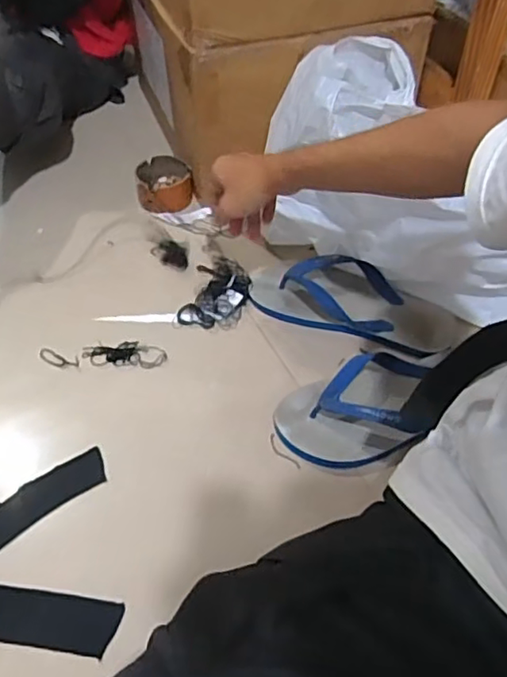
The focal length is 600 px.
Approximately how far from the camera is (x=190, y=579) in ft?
1.929

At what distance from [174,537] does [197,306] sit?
0.294 metres

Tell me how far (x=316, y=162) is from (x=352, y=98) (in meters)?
0.170

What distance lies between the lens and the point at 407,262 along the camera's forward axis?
0.765 metres

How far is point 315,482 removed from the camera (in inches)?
25.47

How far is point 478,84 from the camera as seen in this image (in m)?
0.776

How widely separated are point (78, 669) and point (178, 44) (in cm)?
68.8

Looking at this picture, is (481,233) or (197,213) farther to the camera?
(197,213)

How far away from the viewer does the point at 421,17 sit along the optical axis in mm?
789

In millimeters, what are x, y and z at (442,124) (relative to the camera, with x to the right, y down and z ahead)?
(157, -178, 479)

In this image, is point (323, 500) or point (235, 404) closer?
point (323, 500)

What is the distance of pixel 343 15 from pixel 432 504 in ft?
2.046

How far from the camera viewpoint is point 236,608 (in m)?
0.367

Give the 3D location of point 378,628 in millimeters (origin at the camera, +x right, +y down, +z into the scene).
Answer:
(79, 180, 386)

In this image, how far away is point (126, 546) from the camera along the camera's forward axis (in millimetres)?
608

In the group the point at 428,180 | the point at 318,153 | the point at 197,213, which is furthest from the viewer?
the point at 197,213

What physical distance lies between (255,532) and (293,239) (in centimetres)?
41.0

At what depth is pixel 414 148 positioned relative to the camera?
0.501 meters

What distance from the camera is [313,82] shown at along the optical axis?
0.694 m

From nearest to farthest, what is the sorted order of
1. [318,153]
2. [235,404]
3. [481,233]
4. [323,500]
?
[481,233]
[318,153]
[323,500]
[235,404]

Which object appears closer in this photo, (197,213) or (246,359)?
(246,359)

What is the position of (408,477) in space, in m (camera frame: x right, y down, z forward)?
(0.130, 0.115, 0.506)

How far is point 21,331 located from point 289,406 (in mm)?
348
